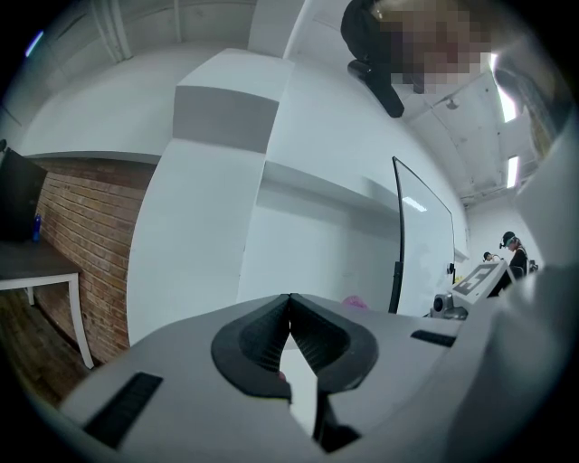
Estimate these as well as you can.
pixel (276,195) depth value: 0.674 metres
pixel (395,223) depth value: 0.945 metres
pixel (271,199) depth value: 0.665 metres
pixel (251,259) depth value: 0.599 metres
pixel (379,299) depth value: 0.805 metres
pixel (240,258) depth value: 0.413 metres
